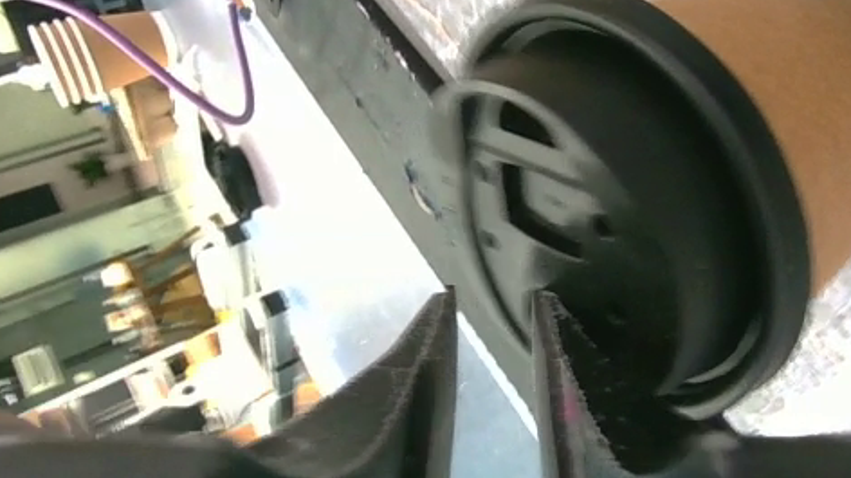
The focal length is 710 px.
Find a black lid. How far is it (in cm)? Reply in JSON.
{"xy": [621, 174], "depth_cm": 10.7}
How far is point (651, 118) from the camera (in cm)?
11.1
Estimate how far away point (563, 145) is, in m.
0.115
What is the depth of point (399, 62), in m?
0.381
